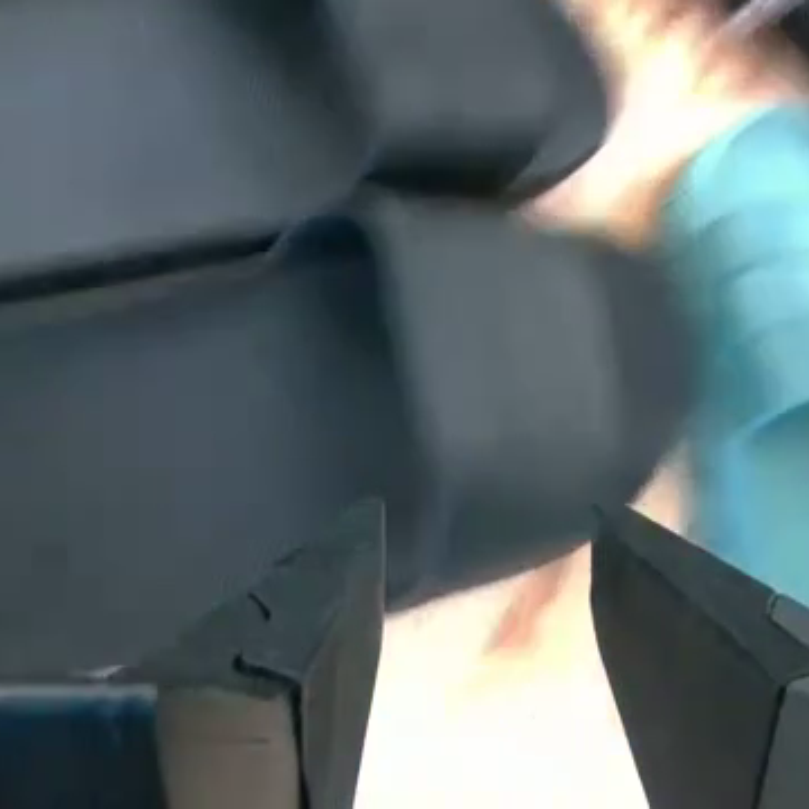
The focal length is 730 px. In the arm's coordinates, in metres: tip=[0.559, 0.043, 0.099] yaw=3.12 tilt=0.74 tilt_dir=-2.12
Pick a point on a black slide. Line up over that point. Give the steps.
Black slide: pixel (10, 147)
Where the gripper would land: (335, 567)
Offset right in the picture ≈ -0.085 m
Offset up in the picture ≈ 0.093 m
Picture right, in the arm's axes = (cos(yaw), sin(yaw)) = (cos(3.12), sin(3.12)) = (-1.000, 0.022)
Picture up, in the arm's axes = (-sin(yaw), cos(yaw)) = (-0.022, -1.000)
Move = offset right × picture right + offset up × picture up = -0.085 × (-1.000, 0.022) + 0.093 × (-0.022, -1.000) = (0.083, -0.095) m
Target = tip + move = (0.559, 0.043) + (0.083, -0.095) = (0.642, -0.052) m
Distance to move = √(0.083² + (-0.095)²) = 0.126 m
Already lined up (within 0.02 m)? 0.126 ≥ 0.02, so no
